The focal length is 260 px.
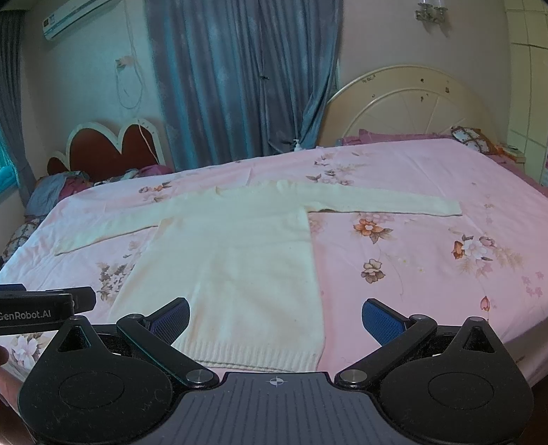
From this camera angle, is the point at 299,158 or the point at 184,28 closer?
the point at 299,158

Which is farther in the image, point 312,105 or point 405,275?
point 312,105

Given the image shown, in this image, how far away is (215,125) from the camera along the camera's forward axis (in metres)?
1.881

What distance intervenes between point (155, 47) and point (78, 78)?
88.0 cm

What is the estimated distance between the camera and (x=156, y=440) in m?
0.032

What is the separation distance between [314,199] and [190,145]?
5.230 ft

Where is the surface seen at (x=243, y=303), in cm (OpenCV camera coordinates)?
(-4.2, 11.1, 34.5)

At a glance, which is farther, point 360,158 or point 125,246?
point 360,158

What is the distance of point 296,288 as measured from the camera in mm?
363

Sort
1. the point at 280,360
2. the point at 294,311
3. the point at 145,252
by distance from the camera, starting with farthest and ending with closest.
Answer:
the point at 145,252 > the point at 294,311 > the point at 280,360

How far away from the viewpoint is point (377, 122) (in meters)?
1.880

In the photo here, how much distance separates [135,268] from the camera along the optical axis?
17.26 inches

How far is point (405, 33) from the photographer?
152.3cm

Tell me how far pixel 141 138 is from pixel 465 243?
2.238m

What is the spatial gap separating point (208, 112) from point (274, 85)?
0.527 meters

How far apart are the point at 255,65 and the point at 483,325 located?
78.27 inches

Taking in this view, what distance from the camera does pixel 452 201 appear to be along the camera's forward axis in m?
0.544

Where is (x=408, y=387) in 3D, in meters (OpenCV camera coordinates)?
(0.031, 0.038, 0.046)

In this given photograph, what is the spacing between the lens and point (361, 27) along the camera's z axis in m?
1.534

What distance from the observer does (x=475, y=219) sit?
467 millimetres

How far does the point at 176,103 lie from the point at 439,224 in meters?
1.947

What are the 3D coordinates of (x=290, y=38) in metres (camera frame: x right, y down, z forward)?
(0.116, -1.356, 1.583)

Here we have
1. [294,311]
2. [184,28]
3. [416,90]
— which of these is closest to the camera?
[294,311]
